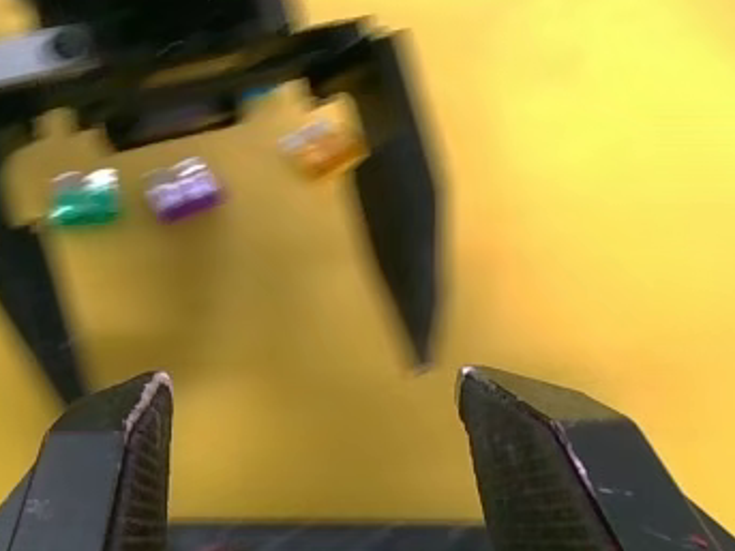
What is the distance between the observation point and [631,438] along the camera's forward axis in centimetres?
7.8

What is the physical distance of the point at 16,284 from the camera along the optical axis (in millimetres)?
176

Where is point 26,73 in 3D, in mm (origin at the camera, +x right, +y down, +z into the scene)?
(-73, -43, 174)

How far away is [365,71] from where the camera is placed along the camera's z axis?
21.4cm

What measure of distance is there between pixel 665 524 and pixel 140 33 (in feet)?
0.483

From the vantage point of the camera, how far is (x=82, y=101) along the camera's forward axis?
7.58 inches

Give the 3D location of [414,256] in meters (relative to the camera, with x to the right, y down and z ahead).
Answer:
(0.011, -0.004, 0.205)

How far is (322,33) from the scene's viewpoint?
0.696 ft

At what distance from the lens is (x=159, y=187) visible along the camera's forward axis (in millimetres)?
249

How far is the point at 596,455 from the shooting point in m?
0.075

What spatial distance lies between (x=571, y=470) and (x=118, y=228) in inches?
7.66

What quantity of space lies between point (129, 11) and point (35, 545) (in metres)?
0.140

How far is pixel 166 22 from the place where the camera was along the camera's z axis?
178 mm

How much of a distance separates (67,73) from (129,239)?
0.072 m

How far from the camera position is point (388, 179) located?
0.683 ft

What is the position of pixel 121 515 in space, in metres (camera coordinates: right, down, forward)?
(-0.020, 0.020, 0.066)
